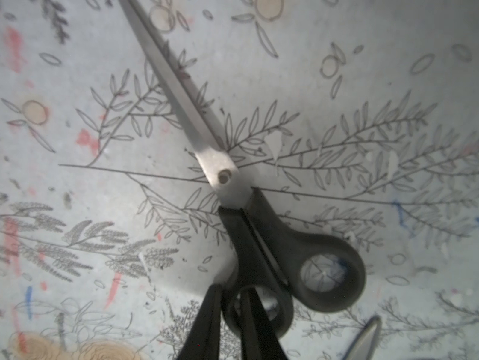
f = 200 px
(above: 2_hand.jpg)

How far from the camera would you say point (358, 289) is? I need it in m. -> ~0.091 m
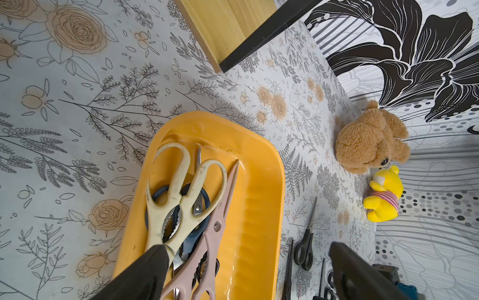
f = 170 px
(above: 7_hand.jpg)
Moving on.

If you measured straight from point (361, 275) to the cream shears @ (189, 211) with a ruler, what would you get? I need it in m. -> ~0.154 m
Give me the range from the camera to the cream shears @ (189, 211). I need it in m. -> ~0.183 m
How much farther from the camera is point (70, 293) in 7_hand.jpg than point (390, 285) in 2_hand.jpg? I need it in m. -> 0.052 m
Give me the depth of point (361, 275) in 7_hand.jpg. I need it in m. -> ~0.064 m
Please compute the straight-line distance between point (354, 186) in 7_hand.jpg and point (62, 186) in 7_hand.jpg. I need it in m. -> ~0.639 m
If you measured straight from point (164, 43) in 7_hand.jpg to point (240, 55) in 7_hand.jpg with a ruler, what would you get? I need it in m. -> ~0.091 m
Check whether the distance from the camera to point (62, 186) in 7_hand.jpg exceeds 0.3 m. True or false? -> false
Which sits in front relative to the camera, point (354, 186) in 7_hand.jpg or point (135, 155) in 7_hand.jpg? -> point (135, 155) in 7_hand.jpg
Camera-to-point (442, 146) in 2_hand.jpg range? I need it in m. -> ~0.077 m
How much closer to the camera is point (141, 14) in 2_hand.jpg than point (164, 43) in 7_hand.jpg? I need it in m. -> 0.150 m
